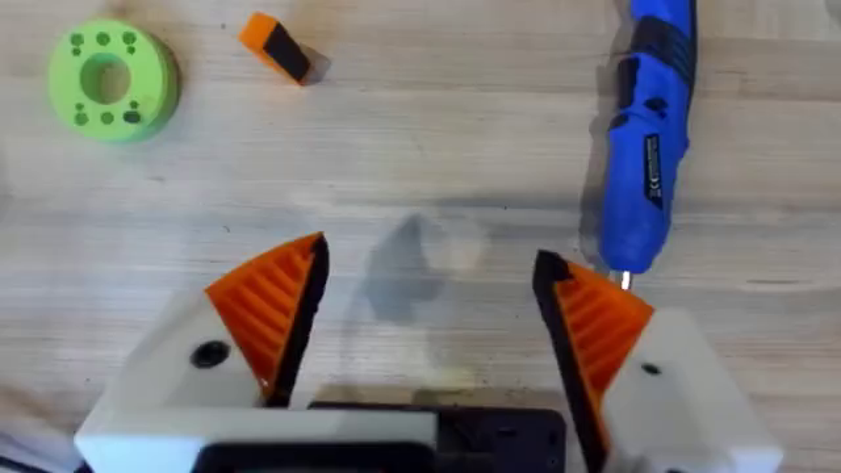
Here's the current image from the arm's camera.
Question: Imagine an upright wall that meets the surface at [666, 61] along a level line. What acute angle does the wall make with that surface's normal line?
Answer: about 9°

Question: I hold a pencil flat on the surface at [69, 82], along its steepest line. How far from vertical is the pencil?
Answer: about 89°

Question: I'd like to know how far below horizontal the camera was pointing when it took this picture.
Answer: about 87°

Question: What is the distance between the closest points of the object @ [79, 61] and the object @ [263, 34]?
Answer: about 3.2 inches

